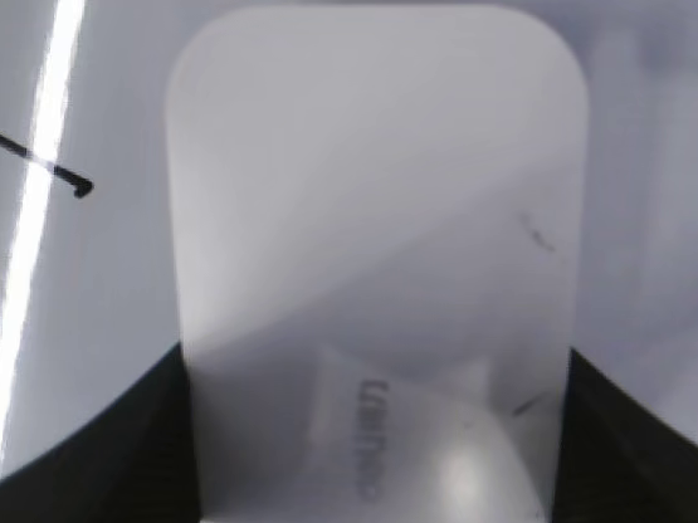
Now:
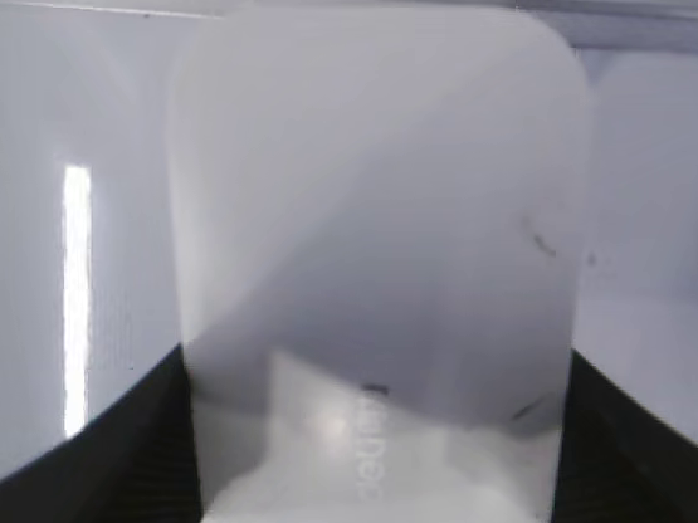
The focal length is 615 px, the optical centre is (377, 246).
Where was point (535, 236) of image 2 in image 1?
moved
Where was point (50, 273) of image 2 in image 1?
out of view
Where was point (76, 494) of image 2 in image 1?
on the gripper
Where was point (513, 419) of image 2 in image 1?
moved
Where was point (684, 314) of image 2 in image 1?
out of view
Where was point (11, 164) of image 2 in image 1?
out of view
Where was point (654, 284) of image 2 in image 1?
out of view
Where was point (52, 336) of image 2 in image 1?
out of view
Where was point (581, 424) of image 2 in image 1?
on the gripper
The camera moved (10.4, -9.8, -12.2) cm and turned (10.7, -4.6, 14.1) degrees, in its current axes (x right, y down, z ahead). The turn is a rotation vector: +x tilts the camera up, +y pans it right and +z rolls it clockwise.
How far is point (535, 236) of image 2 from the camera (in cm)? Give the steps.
Same point in image 1: it moved, so can't triangulate
Depth ~ 9.0 cm
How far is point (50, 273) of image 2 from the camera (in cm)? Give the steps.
Same point in image 1: out of view, so can't triangulate
Depth ~ 20.9 cm
